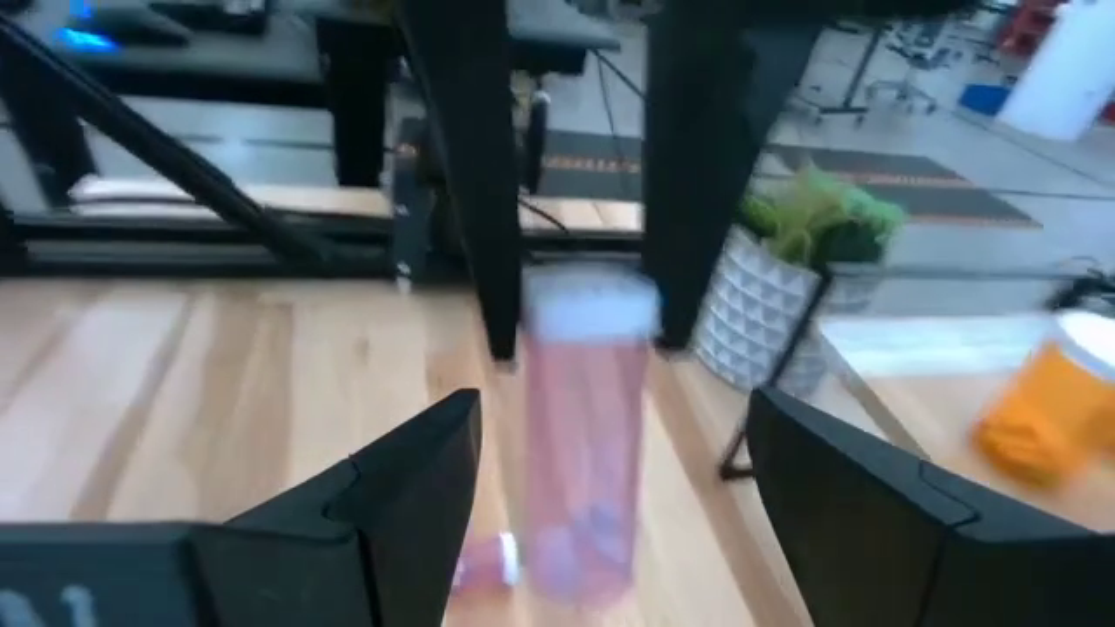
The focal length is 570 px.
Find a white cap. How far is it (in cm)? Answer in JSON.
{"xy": [589, 302], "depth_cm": 9.5}
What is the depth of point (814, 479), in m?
0.082
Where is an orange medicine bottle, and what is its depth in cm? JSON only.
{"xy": [1047, 425], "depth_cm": 23.1}
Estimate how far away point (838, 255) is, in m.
0.420
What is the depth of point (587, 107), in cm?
355.7
